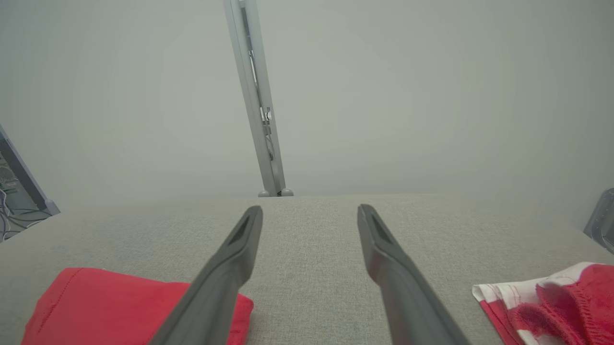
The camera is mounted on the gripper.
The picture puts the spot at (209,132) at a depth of 0.737 metres.
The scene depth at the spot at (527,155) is 0.624 metres.
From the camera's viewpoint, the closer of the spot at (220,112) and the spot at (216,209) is the spot at (216,209).
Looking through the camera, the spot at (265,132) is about 0.727 metres away.
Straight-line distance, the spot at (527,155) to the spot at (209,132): 0.915 metres.
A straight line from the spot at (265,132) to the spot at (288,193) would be 0.213 metres long.
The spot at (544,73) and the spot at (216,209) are 0.808 metres apart.
